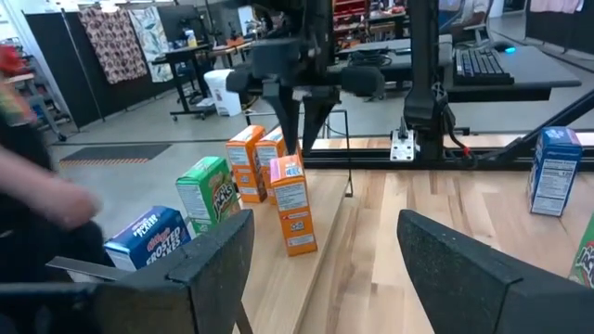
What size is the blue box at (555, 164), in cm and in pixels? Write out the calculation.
Physical size: about 13.6 cm
Edge pixels: (545, 213), (564, 127)
Size in pixels = sqrt((564 - 545)^2 + (213 - 127)^2) = 88 px
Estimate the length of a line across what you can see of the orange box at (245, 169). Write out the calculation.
Physical size: about 13.4 cm
Edge pixels: (245, 129), (246, 201)
Size in pixels = sqrt((246 - 245)^2 + (201 - 129)^2) = 72 px
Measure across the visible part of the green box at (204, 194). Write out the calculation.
Physical size: about 7.8 cm
Edge pixels: (183, 202), (232, 184)
Size in pixels = sqrt((232 - 183)^2 + (202 - 184)^2) = 52 px
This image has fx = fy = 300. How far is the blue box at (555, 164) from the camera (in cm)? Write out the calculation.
Distance = focal length * physical size / size in pixels = 300 * 13.6 / 88 = 46.4 cm
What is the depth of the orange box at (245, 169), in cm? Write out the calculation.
Distance = focal length * physical size / size in pixels = 300 * 13.4 / 72 = 55.8 cm
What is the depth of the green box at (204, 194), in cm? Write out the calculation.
Distance = focal length * physical size / size in pixels = 300 * 7.8 / 52 = 45.0 cm
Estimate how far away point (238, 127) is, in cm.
384.1
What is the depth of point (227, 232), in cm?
8.4
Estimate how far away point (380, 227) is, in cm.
51.5
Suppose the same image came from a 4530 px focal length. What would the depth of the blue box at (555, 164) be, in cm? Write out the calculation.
Distance = focal length * physical size / size in pixels = 4530 * 13.6 / 88 = 700.1 cm
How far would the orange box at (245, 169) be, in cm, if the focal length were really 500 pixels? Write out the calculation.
Distance = focal length * physical size / size in pixels = 500 * 13.4 / 72 = 93.1 cm
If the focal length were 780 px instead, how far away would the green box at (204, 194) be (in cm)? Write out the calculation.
Distance = focal length * physical size / size in pixels = 780 * 7.8 / 52 = 117.0 cm
